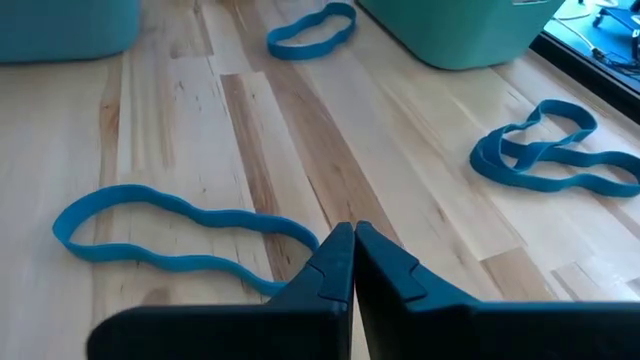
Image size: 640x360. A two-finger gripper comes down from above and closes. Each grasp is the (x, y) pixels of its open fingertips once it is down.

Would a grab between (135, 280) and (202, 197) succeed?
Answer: Yes

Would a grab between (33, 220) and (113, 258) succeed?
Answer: No

